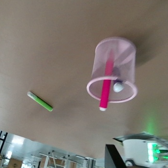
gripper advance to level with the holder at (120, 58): 0.167 m.
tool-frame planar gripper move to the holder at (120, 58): Right by 0.110 m, up by 0.079 m.
